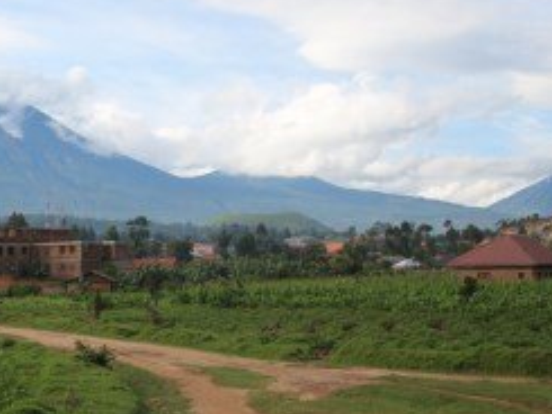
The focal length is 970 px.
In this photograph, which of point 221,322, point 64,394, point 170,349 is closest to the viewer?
point 64,394

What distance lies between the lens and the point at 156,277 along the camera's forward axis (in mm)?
71521

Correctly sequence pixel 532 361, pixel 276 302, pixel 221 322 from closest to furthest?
1. pixel 532 361
2. pixel 221 322
3. pixel 276 302

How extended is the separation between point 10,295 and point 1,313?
1707 centimetres

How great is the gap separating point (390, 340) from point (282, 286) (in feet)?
104

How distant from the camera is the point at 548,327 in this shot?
4009 centimetres

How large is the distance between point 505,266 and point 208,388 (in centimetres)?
5081

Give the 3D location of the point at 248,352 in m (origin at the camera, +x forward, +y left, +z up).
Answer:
(35.15, 1.05, -5.20)

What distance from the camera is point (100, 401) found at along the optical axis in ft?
69.3

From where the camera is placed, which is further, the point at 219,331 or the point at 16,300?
the point at 16,300

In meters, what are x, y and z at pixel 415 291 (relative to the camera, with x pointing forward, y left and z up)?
(58.49, -7.74, -4.87)

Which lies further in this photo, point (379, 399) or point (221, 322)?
point (221, 322)

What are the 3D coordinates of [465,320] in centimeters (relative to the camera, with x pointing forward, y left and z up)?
(4328, -773, -480)

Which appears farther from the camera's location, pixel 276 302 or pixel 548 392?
pixel 276 302

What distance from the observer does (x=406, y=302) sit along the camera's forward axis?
176ft

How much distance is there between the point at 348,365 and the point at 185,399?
908 cm

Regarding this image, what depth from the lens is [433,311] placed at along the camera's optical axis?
48470 mm

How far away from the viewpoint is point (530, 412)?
788 inches

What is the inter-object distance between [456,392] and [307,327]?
19481mm

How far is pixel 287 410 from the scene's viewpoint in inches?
838

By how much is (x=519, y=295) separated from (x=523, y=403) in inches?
1287

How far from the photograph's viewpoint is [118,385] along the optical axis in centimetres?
2441

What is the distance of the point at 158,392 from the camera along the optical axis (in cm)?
2515
